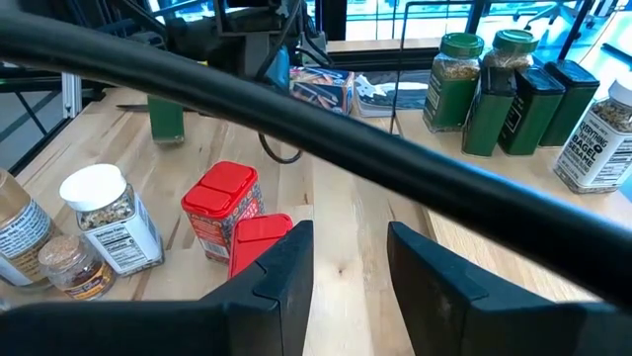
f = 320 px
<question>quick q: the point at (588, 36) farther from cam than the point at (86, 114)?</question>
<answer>yes</answer>
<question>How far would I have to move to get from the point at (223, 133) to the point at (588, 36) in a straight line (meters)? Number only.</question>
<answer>3.746</answer>
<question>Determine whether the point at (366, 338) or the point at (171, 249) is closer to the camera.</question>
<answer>point at (366, 338)</answer>
